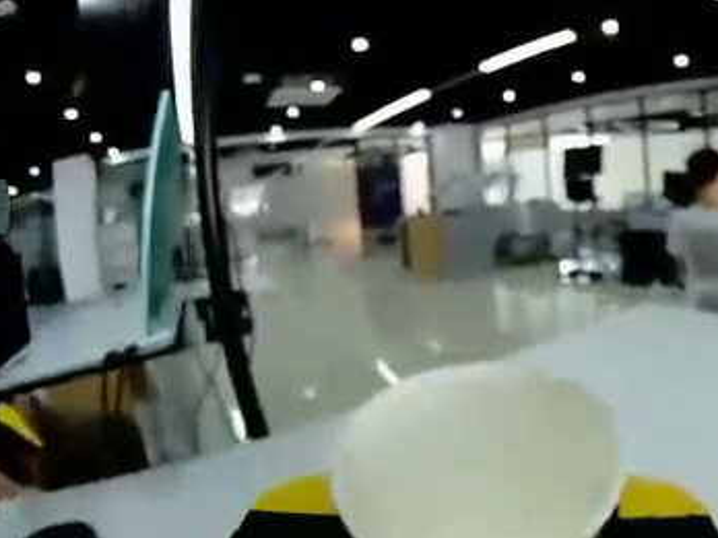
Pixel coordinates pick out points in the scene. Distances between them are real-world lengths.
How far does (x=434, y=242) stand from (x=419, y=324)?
5.754 feet

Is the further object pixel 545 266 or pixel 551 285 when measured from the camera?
pixel 545 266

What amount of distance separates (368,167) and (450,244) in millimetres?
1550

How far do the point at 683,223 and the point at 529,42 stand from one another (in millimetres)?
3088

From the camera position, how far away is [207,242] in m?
0.577

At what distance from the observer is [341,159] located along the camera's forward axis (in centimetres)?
570.1

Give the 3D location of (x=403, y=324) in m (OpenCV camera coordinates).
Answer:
(0.375, 0.476, 3.704)

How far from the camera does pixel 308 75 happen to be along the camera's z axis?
4.863m

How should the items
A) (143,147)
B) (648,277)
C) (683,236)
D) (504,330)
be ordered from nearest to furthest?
1. (683,236)
2. (504,330)
3. (648,277)
4. (143,147)

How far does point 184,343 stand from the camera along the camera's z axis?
46.6 cm

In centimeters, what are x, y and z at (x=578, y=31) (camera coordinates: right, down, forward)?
(189.9, -228.2, 326.7)

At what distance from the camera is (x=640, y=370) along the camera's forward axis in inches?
19.27

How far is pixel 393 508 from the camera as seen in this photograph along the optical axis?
0.245 feet

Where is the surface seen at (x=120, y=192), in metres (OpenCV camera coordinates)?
(-3.681, -1.133, 5.836)

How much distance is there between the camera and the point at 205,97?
1.782ft

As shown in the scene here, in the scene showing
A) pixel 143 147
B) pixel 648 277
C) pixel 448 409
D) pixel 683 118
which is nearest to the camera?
pixel 448 409

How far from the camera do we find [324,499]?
0.307 ft

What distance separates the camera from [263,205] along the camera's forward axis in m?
5.806

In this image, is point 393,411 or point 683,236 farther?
point 683,236

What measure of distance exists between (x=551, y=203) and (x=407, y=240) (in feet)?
6.279

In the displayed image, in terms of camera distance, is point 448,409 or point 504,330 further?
point 504,330

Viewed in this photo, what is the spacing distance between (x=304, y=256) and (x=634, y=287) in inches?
160.15

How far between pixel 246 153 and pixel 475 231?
10.649ft
